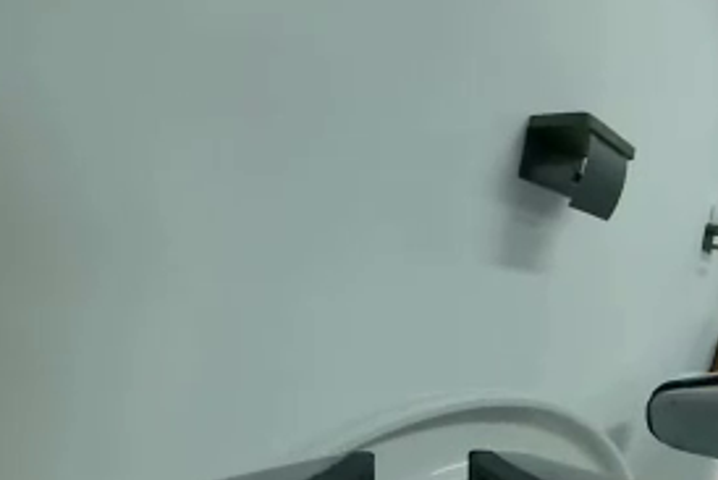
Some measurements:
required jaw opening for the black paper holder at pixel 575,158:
0.117m.
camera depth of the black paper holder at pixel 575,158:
0.522m.
